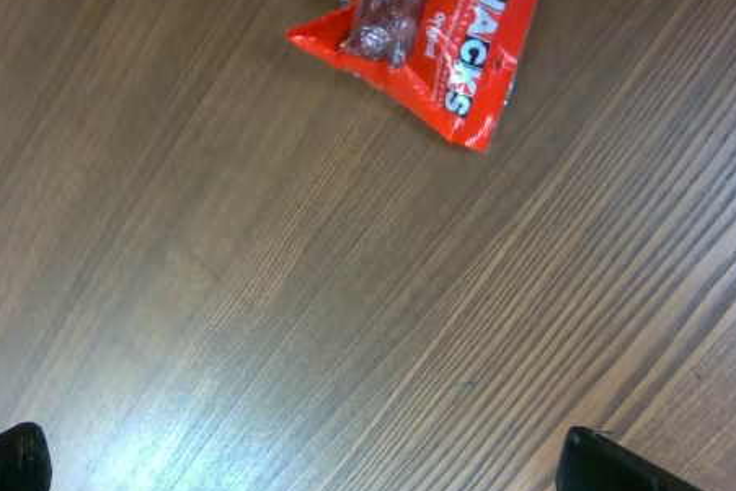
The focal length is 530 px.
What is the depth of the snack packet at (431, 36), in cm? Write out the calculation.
True size ≈ 12.3 cm
Edges: (342, 7), (516, 64)
Size in pixels = √((516 - 342)² + (64 - 7)²) = 183 px
Depth = focal length × true size / size in pixels = 530 × 12.3 / 183 = 35.6 cm
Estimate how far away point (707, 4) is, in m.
0.340
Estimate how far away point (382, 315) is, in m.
0.408
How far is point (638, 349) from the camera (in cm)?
36.3
